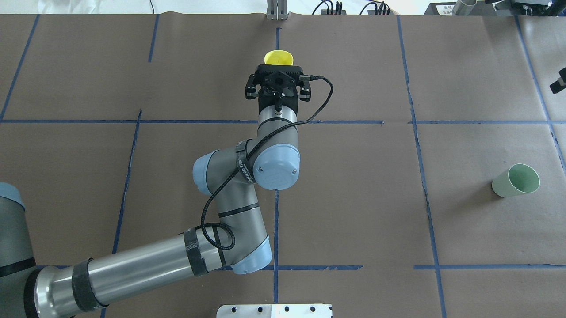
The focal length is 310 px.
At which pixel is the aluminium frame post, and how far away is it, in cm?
(276, 9), 99.1 cm
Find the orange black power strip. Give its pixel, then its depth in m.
(325, 8), 1.153 m
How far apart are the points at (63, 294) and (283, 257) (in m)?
0.45
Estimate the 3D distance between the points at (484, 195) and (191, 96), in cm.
86.9
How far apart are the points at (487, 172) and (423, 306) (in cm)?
40.6
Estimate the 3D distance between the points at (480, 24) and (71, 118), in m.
1.32
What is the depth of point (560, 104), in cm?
92.7
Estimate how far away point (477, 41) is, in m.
1.00
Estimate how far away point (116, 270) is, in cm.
47.8
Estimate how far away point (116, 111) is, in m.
0.90
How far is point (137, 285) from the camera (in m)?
0.49
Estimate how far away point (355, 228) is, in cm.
79.2
